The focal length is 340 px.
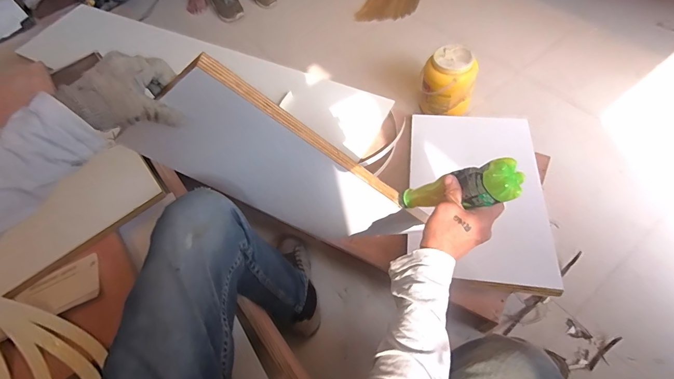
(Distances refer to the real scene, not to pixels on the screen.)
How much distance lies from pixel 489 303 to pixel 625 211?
539 mm

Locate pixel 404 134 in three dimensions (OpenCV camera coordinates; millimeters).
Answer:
(196, -158, 982)

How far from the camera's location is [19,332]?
584mm

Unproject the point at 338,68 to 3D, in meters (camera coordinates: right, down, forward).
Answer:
(0.008, -0.514, 1.447)

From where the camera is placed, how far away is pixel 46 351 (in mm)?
582

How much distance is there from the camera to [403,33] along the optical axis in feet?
4.694

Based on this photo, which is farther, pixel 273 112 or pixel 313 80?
pixel 313 80

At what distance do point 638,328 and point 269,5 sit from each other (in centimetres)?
174.3

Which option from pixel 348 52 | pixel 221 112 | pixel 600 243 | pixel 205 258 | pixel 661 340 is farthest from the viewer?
pixel 348 52

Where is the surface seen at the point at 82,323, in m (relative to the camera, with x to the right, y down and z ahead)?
(-0.452, 0.238, 0.604)

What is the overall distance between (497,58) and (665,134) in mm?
580

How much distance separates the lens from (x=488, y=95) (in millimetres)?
1230

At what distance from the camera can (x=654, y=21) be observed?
4.109 feet

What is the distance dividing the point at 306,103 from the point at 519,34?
909 mm

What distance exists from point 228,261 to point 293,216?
268mm

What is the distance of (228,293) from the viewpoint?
1.700ft

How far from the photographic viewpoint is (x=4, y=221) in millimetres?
353

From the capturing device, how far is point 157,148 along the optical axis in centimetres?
61.9

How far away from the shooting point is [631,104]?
3.719 feet

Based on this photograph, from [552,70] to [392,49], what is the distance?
598 mm

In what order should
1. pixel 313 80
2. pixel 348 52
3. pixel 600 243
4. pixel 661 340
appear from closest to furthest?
pixel 661 340 → pixel 600 243 → pixel 313 80 → pixel 348 52

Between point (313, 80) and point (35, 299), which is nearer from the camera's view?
point (35, 299)

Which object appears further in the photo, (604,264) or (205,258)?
(604,264)
